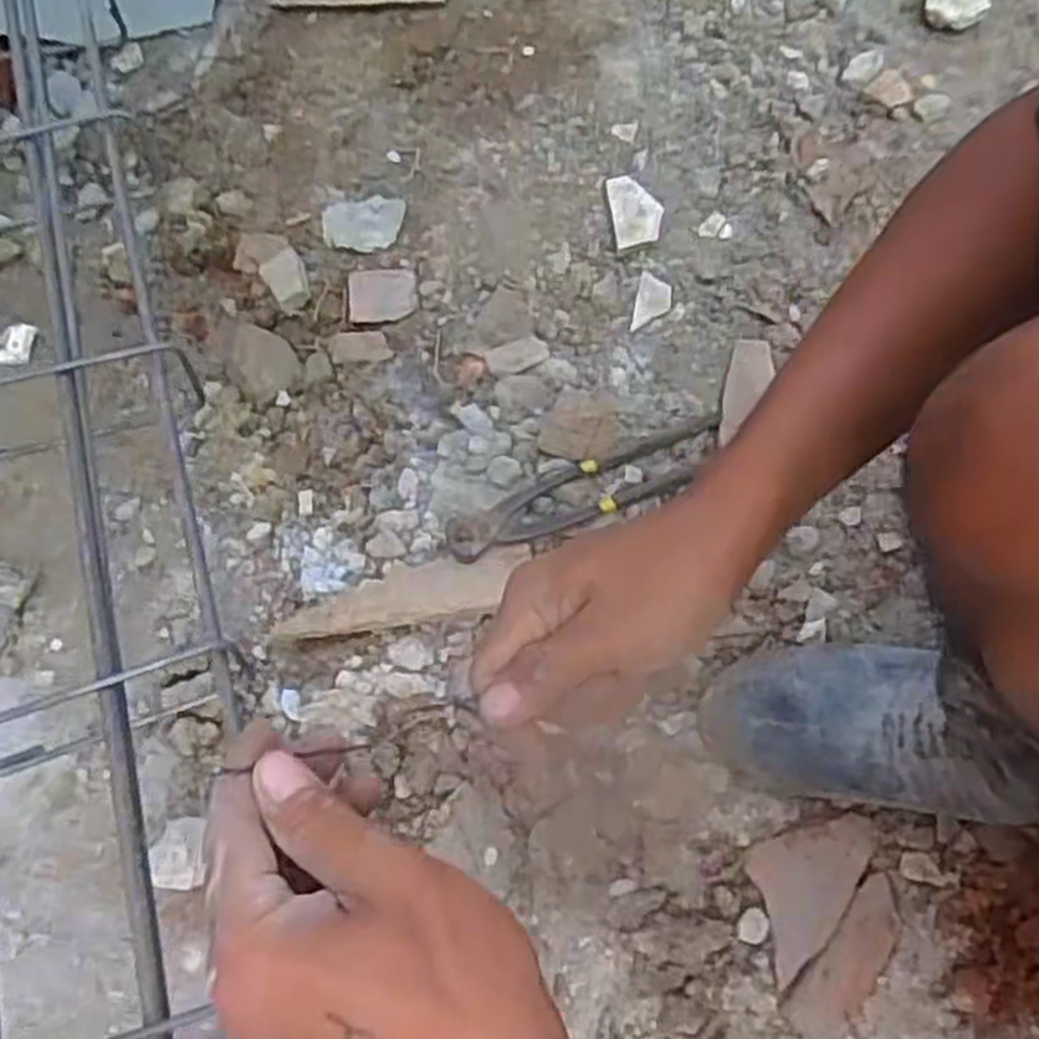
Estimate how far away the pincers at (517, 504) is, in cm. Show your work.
Endpoints: (446, 530), (717, 427)
Actual size ≈ 21.1 cm
Size in pixels = √((717 - 446)² + (530 - 427)²) = 290 px
Focal length ≈ 930 px
Distance from the camera = focal length · actual size / size in pixels = 930 · 21.1 / 290 = 67.7 cm
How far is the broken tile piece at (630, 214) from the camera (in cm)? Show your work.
Endpoints: (625, 175), (639, 247)
Actual size ≈ 6.3 cm
Size in pixels = √((639 - 625)² + (247 - 175)²) = 73 px
Distance from the camera = focal length · actual size / size in pixels = 930 · 6.3 / 73 = 80.3 cm
